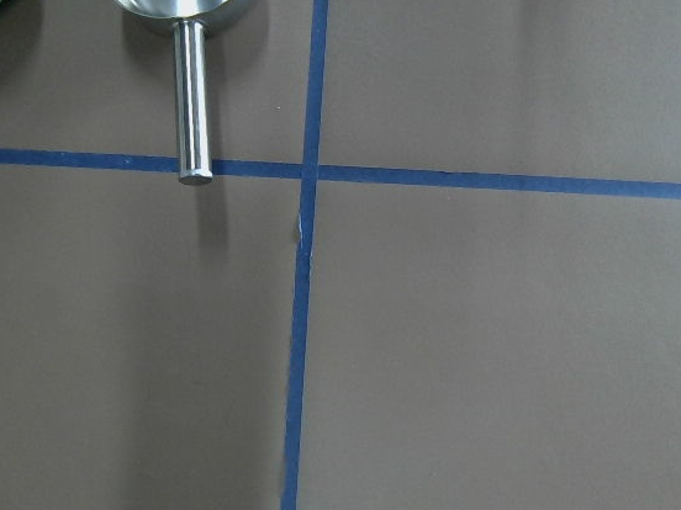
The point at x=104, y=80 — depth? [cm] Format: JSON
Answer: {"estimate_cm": 37.5}
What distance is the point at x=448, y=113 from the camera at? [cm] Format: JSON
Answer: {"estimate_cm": 36.8}
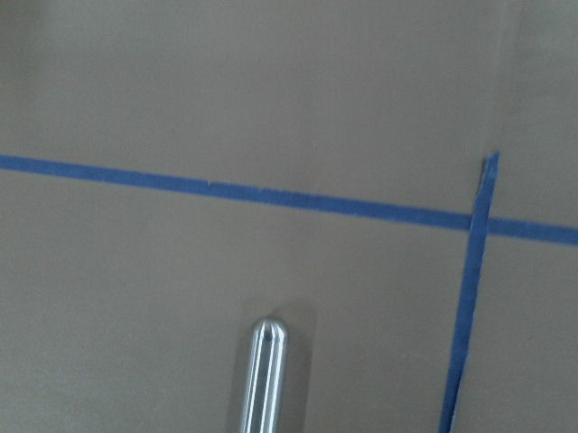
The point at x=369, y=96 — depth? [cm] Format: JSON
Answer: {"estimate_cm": 25.5}
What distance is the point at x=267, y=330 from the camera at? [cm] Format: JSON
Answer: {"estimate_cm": 26.8}
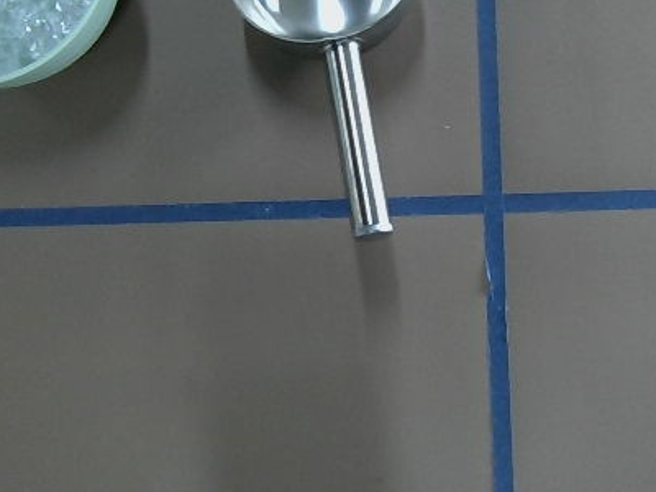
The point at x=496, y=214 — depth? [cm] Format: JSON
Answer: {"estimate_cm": 38.6}
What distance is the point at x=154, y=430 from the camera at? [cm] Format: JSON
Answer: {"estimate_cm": 40.7}
